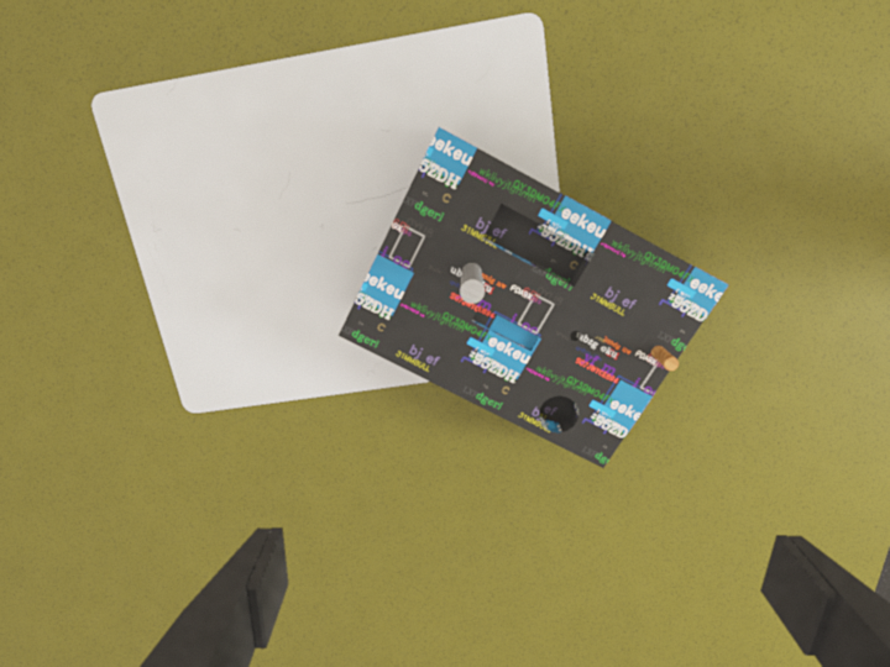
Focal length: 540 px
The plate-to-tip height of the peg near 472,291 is 58 mm.
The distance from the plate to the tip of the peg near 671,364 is 23 mm.
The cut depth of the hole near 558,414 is 17 mm.
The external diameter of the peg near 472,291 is 12 mm.
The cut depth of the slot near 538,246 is 13 mm.
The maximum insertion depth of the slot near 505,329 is 3 mm.
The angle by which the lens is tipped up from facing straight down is 16°.
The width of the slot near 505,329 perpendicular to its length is 11 mm.
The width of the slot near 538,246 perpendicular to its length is 23 mm.
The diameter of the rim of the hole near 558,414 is 26 mm.
